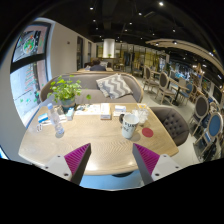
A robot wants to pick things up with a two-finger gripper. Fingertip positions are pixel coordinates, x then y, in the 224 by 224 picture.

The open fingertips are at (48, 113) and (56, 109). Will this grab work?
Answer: No

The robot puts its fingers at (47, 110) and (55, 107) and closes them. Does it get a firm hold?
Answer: Yes

